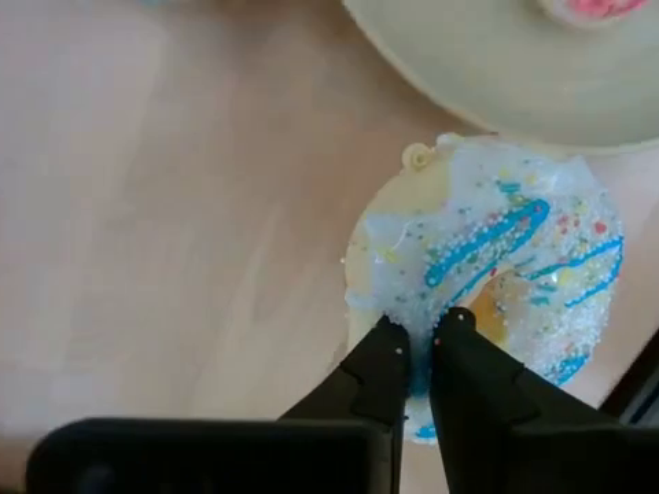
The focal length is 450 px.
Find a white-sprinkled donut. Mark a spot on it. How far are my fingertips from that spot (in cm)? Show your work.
Where the fingertips would meet: pixel (400, 329), depth ~ 11.0 cm
White-sprinkled donut: pixel (493, 261), depth ~ 10.2 cm
Ahead = object depth - fingertip depth = 10.2 - 11.0 = -0.8 cm
Right of the fingertips ~ 2.1 cm
Down from the fingertips ~ -1.7 cm
Total distance = sqrt(ahead**2 + right**2 + down**2) = sqrt((-0.8)**2 + 2.1**2 + (-1.7)**2) = 2.8 cm
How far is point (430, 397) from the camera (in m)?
0.09
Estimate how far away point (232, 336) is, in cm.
16.5
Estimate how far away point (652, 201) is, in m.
0.18
